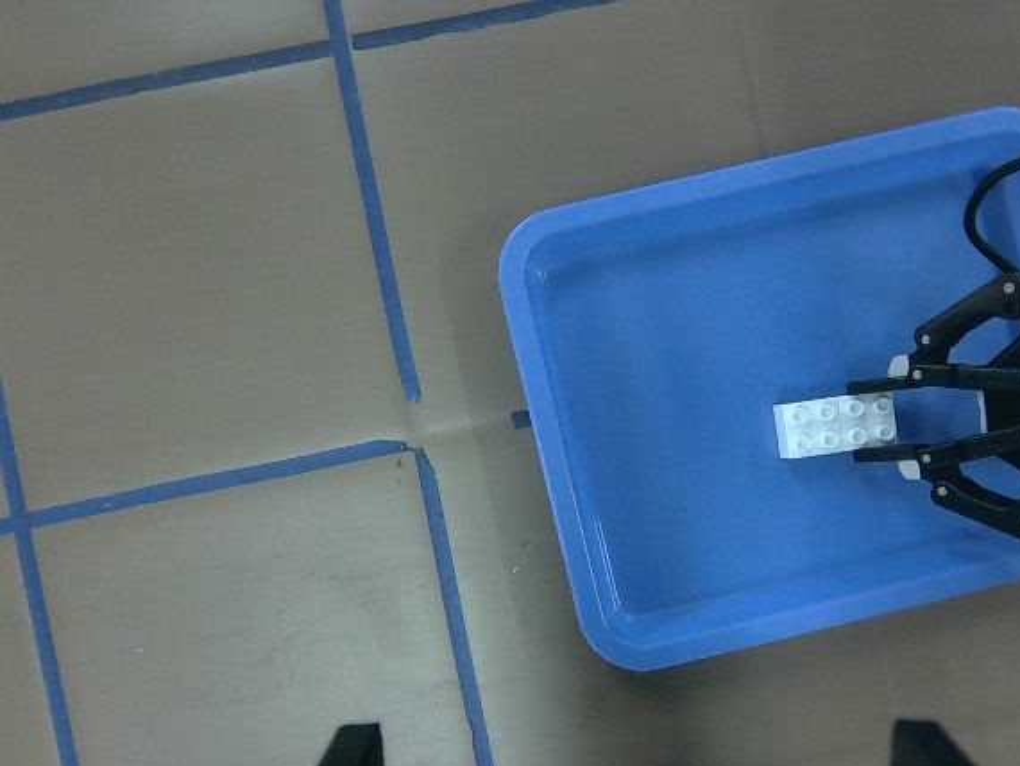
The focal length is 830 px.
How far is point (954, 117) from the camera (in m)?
0.473
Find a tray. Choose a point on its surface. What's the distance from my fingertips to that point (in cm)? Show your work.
Where the fingertips would meet: pixel (641, 729), depth ~ 16.0 cm
Tray: pixel (682, 305), depth ~ 49.8 cm
Ahead = object depth - fingertip depth = 49.8 - 16.0 = 33.8 cm
Right of the fingertips ~ 5.0 cm
Down from the fingertips ~ -13.2 cm
Distance = sqrt(ahead**2 + right**2 + down**2) = sqrt(33.8**2 + 5.0**2 + (-13.2)**2) = 36.6 cm
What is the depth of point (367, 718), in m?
0.494
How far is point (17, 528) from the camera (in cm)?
49.0
